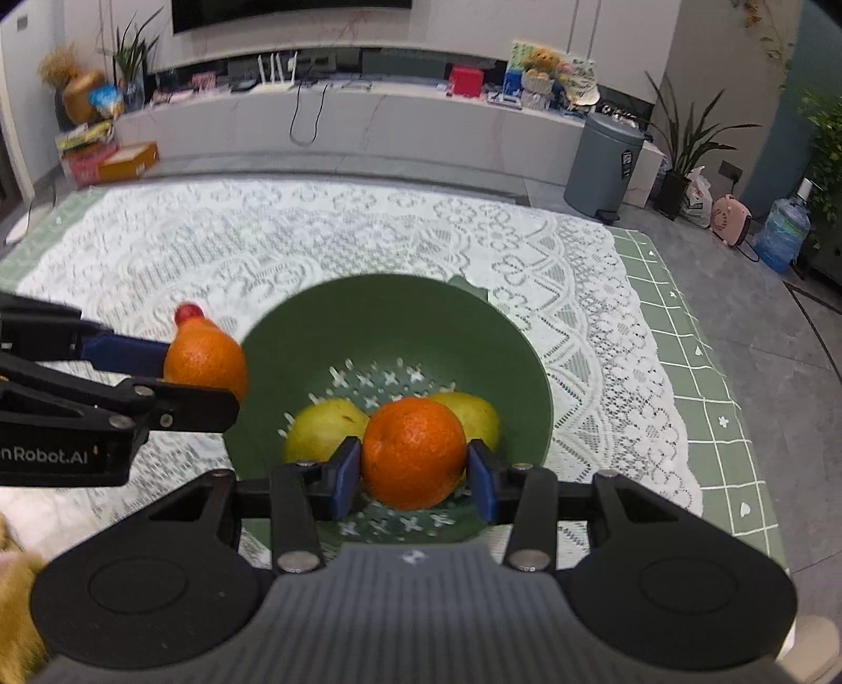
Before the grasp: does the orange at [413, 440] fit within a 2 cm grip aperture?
no
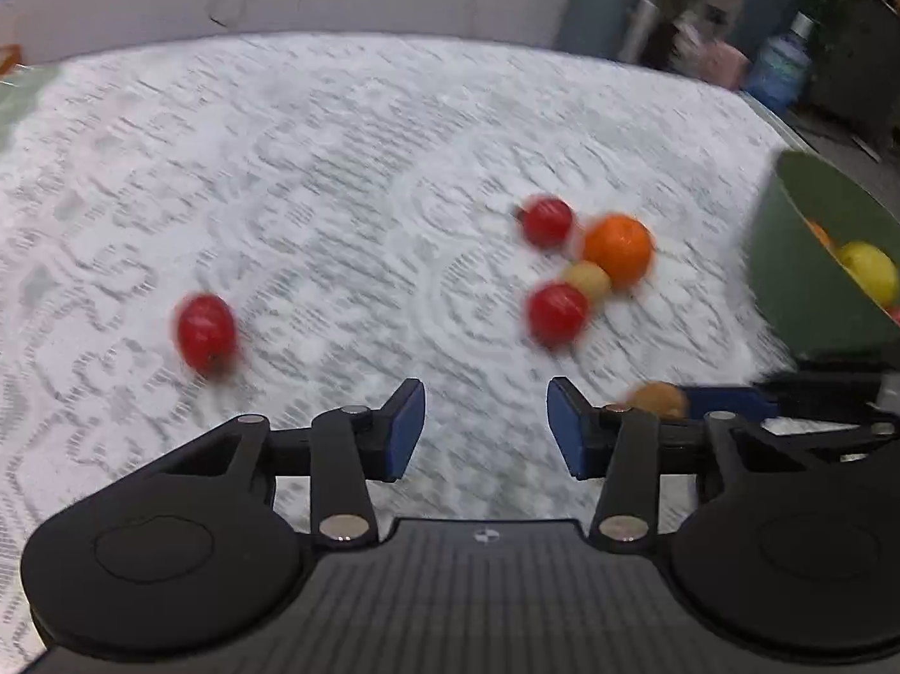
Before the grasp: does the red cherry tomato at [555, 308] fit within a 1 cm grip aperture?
no
